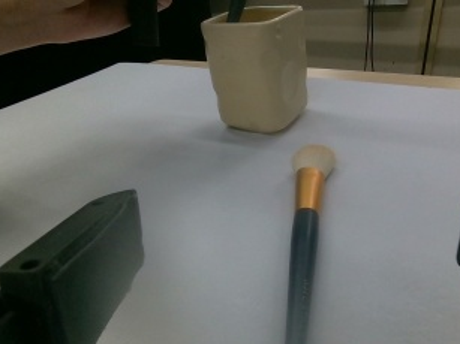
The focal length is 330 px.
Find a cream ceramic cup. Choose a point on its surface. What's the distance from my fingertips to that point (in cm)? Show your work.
Where the fingertips would meet: at (295, 197), depth ~ 11.2 cm
Cream ceramic cup: at (255, 47), depth ~ 28.2 cm
Ahead = object depth - fingertip depth = 28.2 - 11.2 = 17.0 cm
Right of the fingertips ~ -2.1 cm
Down from the fingertips ~ -12.1 cm
Total distance = sqrt(ahead**2 + right**2 + down**2) = sqrt(17.0**2 + (-2.1)**2 + (-12.1)**2) = 21.0 cm
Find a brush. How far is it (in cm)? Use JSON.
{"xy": [315, 157], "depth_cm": 25.9}
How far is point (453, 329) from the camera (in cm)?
15.6
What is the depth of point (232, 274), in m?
0.199
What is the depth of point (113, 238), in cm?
7.3
